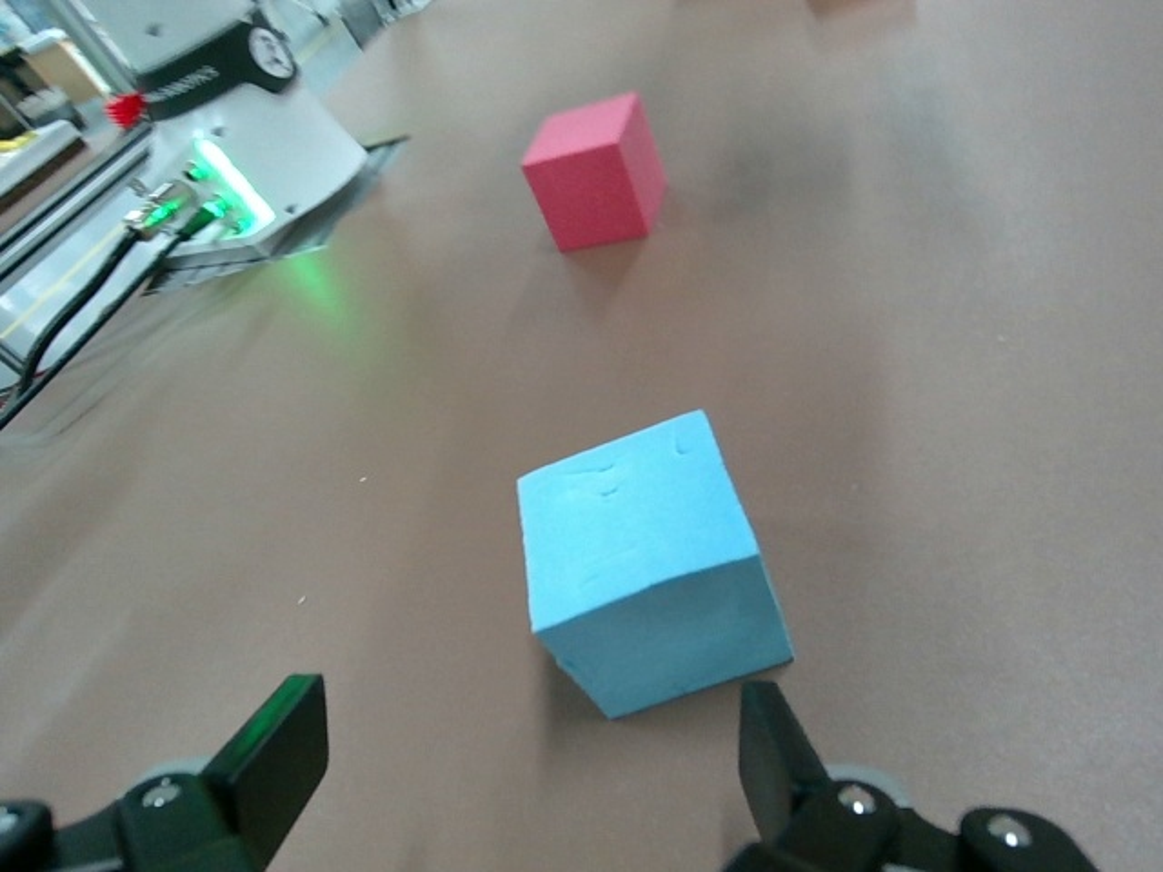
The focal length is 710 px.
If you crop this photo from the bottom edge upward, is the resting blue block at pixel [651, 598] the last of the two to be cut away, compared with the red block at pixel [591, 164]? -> no
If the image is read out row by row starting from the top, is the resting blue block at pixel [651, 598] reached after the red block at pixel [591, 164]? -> yes
